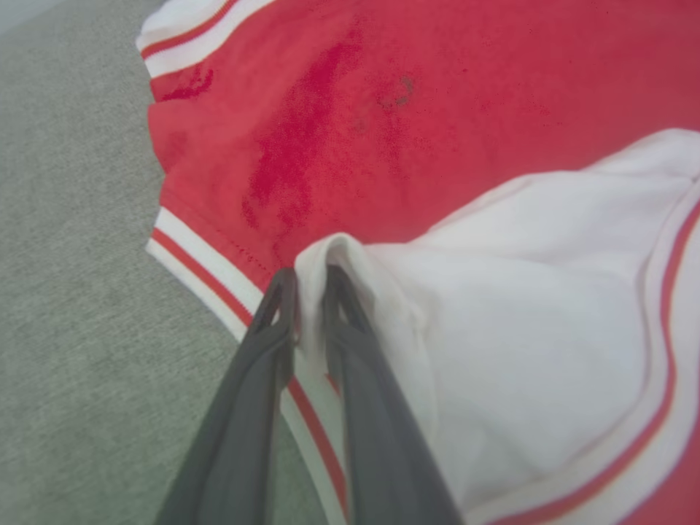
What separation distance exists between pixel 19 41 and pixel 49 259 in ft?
0.521

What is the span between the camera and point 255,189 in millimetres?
120

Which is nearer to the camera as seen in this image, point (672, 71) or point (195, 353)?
point (195, 353)

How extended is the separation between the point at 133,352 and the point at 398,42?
15.4 centimetres

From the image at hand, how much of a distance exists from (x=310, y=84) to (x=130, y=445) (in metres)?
0.137

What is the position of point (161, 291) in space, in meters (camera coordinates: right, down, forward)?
(-0.065, 0.010, 0.120)

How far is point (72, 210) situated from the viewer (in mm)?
132

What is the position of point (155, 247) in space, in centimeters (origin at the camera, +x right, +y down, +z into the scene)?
(-6.6, -0.5, 11.7)

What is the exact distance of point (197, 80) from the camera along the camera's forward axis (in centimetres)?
13.7

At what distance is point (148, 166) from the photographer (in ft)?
0.447

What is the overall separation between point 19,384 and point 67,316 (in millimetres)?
27

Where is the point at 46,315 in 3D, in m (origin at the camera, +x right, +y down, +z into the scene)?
(-0.108, 0.019, 0.119)

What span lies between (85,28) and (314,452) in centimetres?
23.8

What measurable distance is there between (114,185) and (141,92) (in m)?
0.048

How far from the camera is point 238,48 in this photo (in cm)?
13.7

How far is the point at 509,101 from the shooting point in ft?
0.443

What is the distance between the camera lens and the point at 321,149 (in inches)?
5.02

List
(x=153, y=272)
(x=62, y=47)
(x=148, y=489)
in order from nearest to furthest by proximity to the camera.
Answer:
(x=148, y=489) → (x=153, y=272) → (x=62, y=47)

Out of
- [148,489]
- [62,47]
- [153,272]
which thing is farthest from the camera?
[62,47]

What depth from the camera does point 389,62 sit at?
141mm

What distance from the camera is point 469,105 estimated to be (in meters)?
0.134

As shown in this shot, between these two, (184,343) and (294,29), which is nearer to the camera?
(184,343)

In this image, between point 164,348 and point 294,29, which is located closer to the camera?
point 164,348
